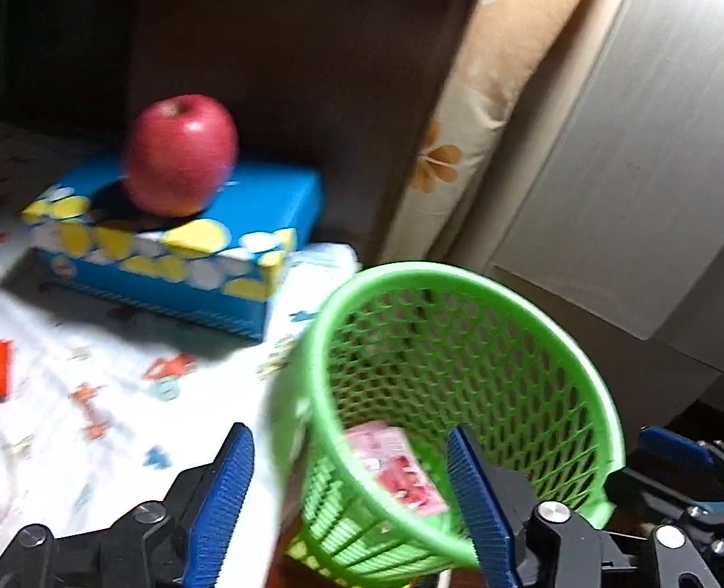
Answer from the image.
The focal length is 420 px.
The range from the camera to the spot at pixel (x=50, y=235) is 26.8 cm.
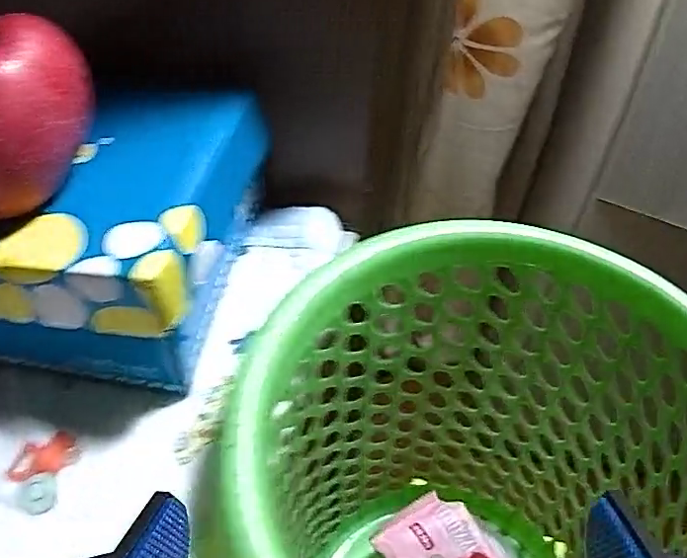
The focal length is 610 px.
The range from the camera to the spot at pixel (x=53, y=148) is 23.3 cm.
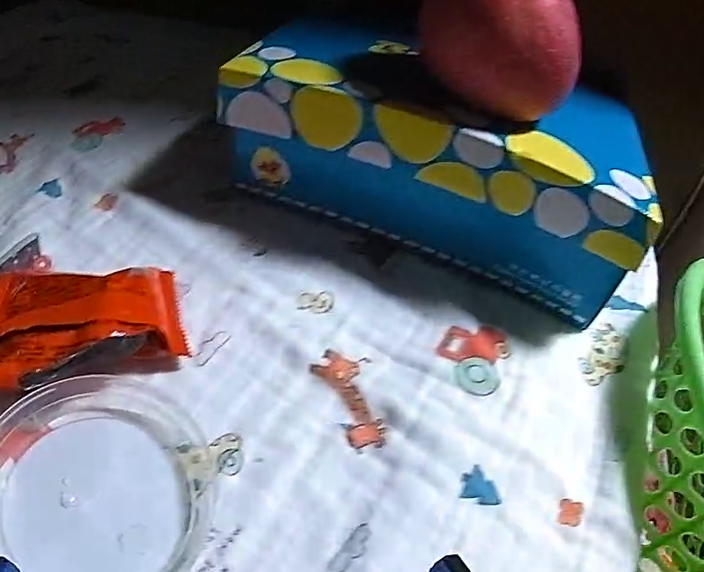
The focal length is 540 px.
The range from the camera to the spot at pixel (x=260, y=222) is 29.9 cm.
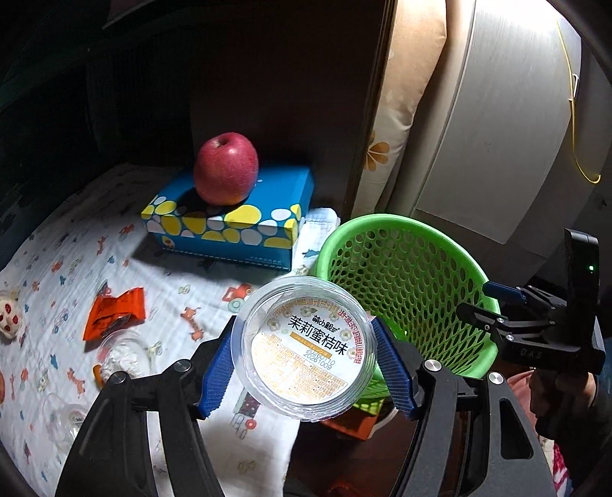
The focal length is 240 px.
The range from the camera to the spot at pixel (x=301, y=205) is 29.7 cm.
